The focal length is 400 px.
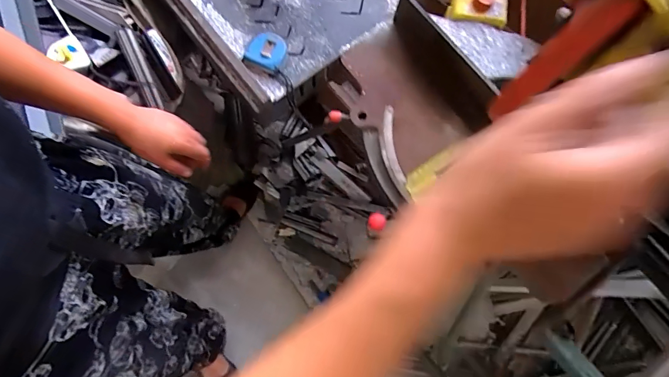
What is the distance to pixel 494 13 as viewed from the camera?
2.490 ft

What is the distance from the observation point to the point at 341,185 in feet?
4.345

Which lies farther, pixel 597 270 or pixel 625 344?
pixel 625 344

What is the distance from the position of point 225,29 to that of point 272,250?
0.794 metres

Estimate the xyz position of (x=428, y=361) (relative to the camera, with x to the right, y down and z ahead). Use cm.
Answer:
(28.6, 52.4, 122.7)

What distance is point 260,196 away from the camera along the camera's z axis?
138.4 cm

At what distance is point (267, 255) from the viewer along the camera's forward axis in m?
1.375

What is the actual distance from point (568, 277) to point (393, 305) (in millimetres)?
633

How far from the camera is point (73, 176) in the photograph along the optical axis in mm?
495

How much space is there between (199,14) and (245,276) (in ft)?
2.828

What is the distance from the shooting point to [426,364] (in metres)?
1.225

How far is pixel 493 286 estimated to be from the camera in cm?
105.5

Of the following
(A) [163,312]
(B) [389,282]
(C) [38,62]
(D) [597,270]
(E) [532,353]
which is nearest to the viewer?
(B) [389,282]

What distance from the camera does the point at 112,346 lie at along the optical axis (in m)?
0.578

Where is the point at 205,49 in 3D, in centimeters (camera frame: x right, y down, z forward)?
(-24.3, -26.2, 75.9)

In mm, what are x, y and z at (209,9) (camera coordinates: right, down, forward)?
(-239, -341, 771)

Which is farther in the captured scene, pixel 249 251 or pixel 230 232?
pixel 249 251

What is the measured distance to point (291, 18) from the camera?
0.781 metres

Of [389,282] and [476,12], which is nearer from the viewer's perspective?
[389,282]

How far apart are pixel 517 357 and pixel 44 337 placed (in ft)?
4.134

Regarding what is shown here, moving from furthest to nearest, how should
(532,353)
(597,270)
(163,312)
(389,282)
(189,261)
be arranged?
1. (189,261)
2. (532,353)
3. (163,312)
4. (597,270)
5. (389,282)

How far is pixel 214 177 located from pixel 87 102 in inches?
35.77

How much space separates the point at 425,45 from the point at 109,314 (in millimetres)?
648
